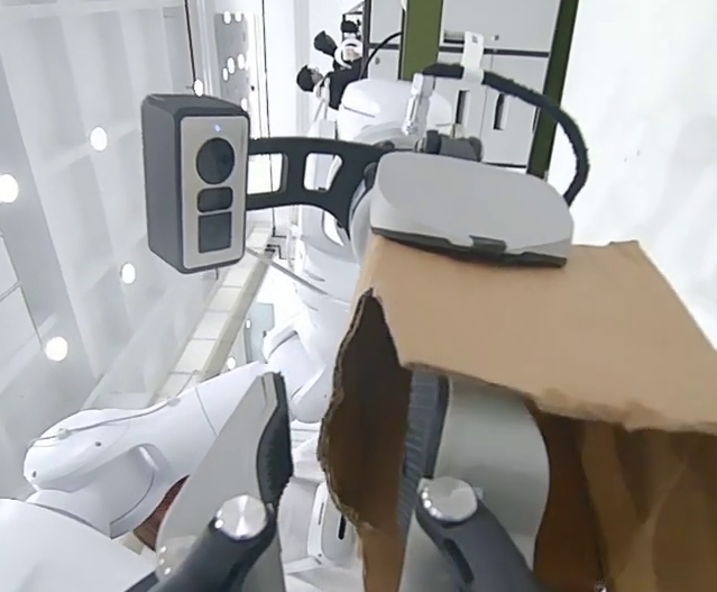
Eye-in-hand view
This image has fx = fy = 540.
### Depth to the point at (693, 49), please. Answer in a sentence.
From where the picture was taken, the point at (693, 49) is about 0.34 m away.

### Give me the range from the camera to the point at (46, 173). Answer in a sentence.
Relative to the camera, the point at (46, 173) sits at a depth of 4.63 m.

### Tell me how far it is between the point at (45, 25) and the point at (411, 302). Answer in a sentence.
The actual distance between the point at (45, 25) and the point at (411, 302) is close to 5.62 m.

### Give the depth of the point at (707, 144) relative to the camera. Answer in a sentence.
From the look of it, the point at (707, 144) is 0.32 m from the camera.

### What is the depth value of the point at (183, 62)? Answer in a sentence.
The image puts the point at (183, 62) at a depth of 6.35 m.

